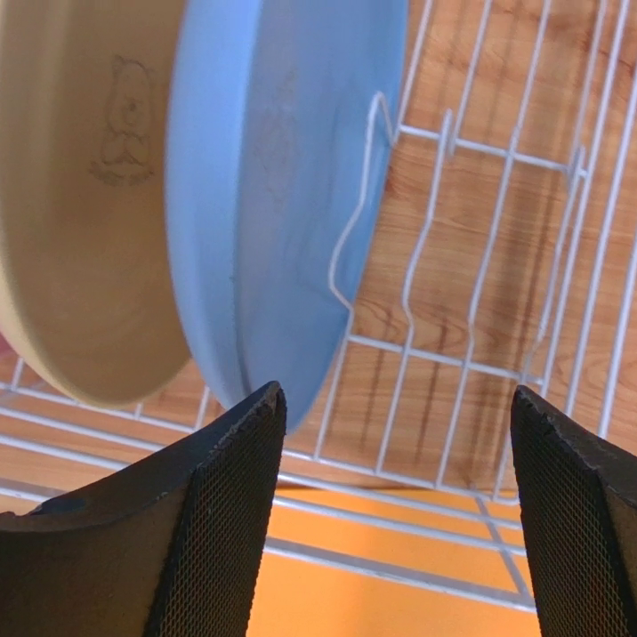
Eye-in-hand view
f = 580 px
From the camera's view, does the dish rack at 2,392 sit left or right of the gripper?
left
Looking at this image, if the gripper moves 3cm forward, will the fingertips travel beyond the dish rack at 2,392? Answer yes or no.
no
